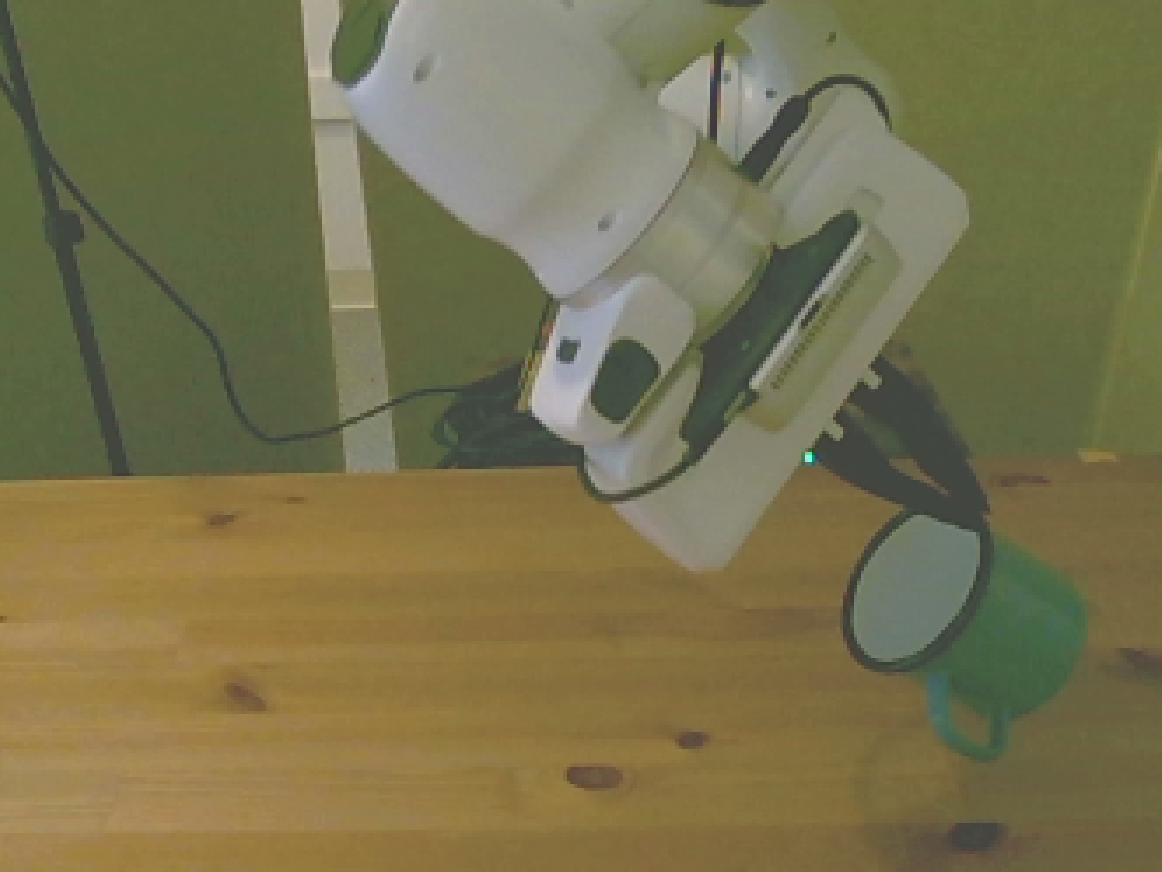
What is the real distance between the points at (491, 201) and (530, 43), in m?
0.057
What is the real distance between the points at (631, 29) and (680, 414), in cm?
15.1
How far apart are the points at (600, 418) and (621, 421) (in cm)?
0.9
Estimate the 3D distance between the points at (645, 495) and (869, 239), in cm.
14.2
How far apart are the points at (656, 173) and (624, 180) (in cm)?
1.2
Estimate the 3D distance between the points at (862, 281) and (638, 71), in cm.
12.6
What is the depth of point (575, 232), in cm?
51.8
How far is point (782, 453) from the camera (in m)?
0.577
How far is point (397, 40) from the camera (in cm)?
48.2
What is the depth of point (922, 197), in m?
0.569
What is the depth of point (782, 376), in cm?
56.9
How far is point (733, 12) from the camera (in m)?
0.525
